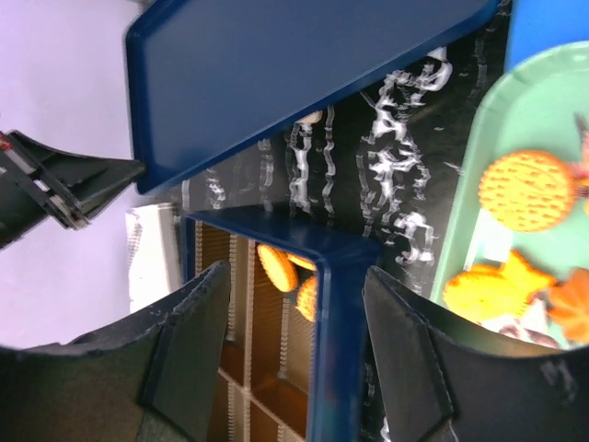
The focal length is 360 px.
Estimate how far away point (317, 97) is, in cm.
24.8
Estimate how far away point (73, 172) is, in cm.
36.2
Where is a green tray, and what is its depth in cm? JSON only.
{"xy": [526, 112], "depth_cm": 20.7}
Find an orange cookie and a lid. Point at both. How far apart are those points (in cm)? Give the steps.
Orange cookie: pixel (526, 189), depth ~ 20.4 cm
Lid: pixel (224, 73), depth ~ 32.5 cm
Difference in the image plane ~ 23.0 cm
Depth difference = 32.5 - 20.4 = 12.1 cm
Distance = sqrt(difference in the image plane**2 + depth difference**2) = sqrt(23.0**2 + 12.1**2) = 26.0 cm
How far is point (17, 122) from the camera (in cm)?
55.3
